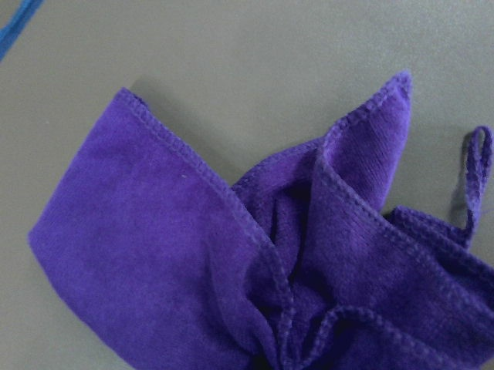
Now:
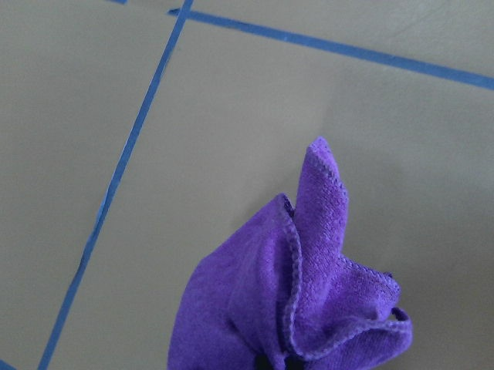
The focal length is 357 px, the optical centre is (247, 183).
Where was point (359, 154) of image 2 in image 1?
out of view
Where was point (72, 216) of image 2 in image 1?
out of view
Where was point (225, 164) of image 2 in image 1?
out of view
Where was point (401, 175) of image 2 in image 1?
out of view
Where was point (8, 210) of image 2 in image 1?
out of view
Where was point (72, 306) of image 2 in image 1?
out of view
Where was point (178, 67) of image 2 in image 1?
out of view
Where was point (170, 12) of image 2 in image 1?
out of view
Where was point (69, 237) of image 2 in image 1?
out of view
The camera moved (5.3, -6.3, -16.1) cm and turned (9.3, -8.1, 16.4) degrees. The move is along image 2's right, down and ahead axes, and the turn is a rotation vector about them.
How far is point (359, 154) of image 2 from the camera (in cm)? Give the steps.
Match in image 1: out of view, so can't triangulate
Depth ≈ 30.9 cm
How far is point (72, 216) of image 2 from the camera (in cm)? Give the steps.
Match in image 1: out of view, so can't triangulate
Depth ≈ 36.3 cm
